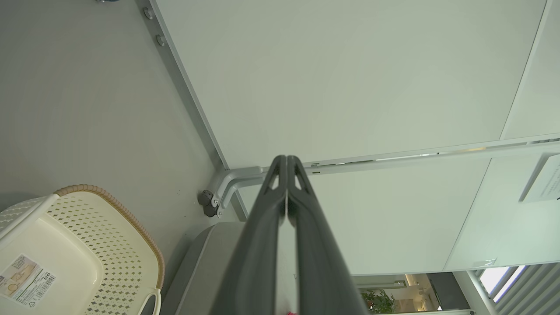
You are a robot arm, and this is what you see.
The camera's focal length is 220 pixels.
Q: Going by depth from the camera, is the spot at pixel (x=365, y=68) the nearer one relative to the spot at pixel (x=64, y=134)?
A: No
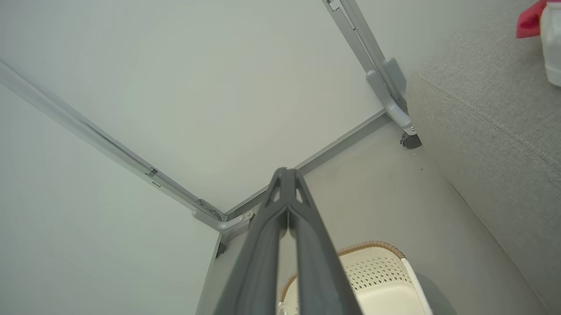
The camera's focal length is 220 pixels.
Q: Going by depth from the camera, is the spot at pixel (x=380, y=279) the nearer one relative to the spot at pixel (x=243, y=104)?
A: Yes
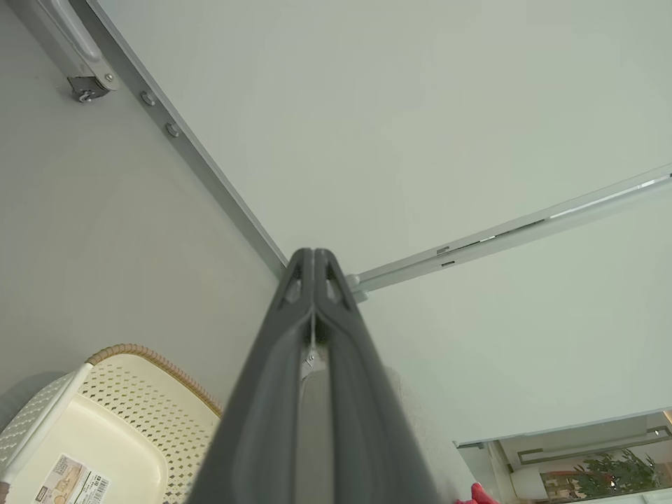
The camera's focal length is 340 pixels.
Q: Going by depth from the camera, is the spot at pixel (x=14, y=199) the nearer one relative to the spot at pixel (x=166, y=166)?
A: Yes
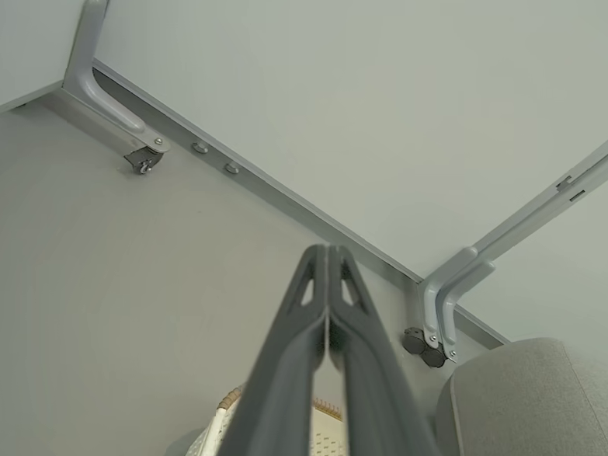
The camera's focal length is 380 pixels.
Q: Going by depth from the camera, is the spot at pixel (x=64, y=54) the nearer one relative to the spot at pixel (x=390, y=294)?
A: Yes
